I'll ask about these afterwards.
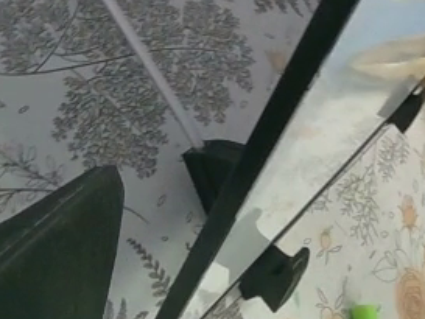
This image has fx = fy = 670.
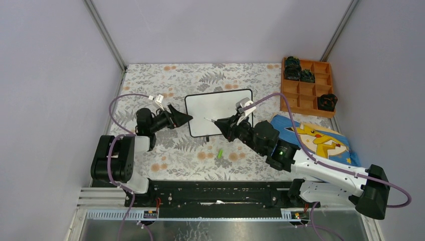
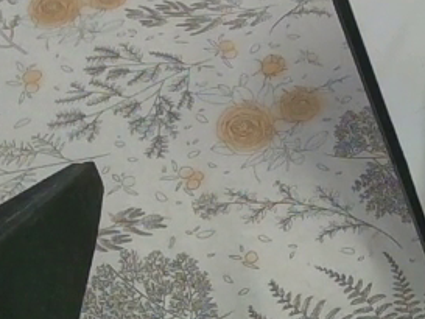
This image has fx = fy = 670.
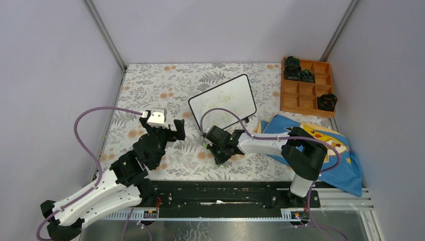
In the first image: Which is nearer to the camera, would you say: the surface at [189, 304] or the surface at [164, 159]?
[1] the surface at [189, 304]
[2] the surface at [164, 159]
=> [1] the surface at [189, 304]
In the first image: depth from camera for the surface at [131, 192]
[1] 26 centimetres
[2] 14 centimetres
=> [1] 26 centimetres
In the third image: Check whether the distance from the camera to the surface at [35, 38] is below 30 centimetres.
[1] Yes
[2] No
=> [2] No
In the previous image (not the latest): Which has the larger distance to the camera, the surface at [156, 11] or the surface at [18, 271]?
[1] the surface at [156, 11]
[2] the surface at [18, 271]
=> [1] the surface at [156, 11]
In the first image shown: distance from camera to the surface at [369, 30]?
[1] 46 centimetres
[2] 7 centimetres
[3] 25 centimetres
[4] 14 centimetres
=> [4] 14 centimetres
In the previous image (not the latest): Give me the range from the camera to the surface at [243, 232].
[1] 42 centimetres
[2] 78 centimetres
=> [1] 42 centimetres
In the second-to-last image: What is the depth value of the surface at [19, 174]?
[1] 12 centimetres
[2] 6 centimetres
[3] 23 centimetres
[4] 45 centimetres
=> [4] 45 centimetres
